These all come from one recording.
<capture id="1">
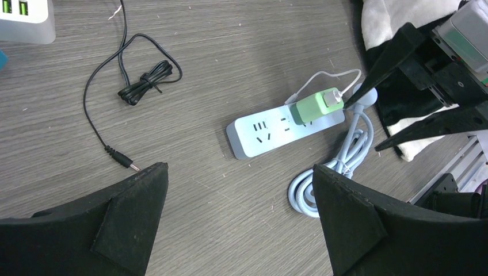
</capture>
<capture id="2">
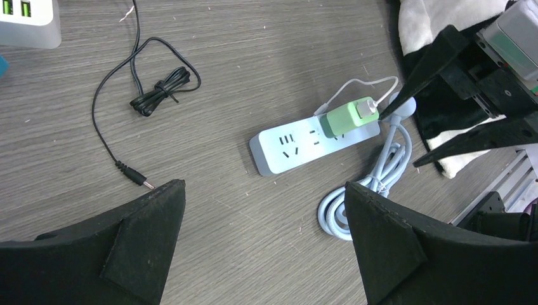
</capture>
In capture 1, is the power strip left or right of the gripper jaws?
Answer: left
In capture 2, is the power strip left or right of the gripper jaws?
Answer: left
